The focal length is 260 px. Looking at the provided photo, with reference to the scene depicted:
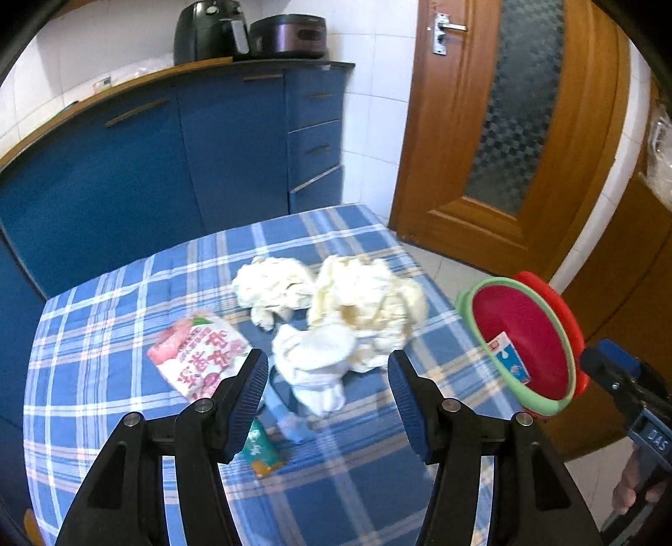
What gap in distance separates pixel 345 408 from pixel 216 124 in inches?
26.70

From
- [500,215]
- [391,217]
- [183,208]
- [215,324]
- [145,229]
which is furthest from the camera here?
[391,217]

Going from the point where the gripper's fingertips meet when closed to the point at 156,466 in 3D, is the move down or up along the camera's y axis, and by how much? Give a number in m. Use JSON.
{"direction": "down", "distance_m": 0.022}

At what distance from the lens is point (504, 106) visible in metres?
0.578

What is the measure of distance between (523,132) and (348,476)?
106.8 cm

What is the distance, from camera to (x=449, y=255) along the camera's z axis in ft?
3.632

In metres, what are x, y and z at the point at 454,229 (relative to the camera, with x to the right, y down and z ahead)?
(0.535, -0.251, 1.008)

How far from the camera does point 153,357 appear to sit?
0.166m

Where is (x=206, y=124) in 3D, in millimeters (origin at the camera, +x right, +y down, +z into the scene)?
(-305, -401, 495)

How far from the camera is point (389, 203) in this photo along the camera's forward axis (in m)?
1.197

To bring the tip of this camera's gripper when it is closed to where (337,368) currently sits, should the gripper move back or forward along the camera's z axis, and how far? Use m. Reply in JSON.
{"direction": "forward", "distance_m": 0.027}

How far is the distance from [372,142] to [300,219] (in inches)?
35.69

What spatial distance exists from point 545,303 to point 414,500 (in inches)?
16.09

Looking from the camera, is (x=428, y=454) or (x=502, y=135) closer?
(x=428, y=454)

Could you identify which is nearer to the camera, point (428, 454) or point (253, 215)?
point (428, 454)

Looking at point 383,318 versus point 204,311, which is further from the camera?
point 204,311

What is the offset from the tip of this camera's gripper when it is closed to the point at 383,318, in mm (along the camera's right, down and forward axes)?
(35, -15, 34)

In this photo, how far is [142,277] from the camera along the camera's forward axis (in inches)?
10.27

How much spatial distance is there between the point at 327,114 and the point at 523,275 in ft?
2.991

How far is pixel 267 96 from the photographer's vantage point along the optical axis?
0.600 m

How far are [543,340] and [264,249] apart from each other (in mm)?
492

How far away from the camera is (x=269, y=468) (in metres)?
0.143

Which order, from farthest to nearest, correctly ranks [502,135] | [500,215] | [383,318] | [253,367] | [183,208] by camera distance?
[500,215], [502,135], [183,208], [383,318], [253,367]

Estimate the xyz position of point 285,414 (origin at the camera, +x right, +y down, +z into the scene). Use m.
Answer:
(-0.030, 0.088, 0.162)

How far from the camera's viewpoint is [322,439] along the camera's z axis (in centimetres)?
16.6

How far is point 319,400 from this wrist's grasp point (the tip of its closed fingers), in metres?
0.054

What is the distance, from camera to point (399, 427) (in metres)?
0.172
